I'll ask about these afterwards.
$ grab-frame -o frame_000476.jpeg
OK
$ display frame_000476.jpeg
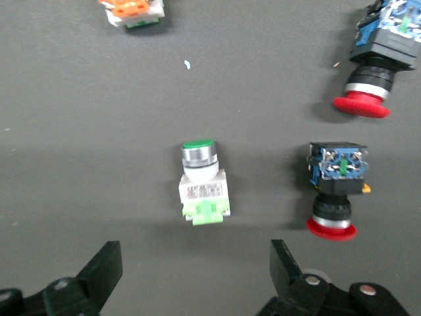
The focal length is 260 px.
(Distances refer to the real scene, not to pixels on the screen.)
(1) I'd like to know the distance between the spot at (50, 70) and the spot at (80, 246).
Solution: 6.1 inches
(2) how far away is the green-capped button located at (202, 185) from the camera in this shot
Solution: 7.6 inches
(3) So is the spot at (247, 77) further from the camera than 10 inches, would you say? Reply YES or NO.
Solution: NO
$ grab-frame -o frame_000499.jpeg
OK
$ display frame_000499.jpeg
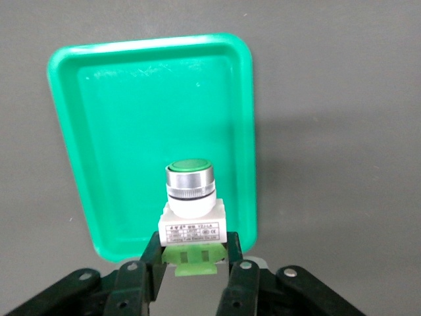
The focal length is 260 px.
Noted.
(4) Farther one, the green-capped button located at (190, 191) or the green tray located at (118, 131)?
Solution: The green tray
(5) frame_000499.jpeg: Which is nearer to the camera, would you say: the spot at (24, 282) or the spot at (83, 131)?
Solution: The spot at (83, 131)
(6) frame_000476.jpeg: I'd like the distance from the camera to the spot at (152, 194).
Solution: 8.8 inches
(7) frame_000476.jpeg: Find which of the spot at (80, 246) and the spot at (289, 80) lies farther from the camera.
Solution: The spot at (80, 246)
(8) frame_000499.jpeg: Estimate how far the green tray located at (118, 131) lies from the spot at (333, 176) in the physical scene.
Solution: 13.5 inches
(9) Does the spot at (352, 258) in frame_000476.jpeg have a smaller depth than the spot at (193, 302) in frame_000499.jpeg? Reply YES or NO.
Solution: YES
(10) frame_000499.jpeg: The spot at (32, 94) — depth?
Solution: 14.2 inches
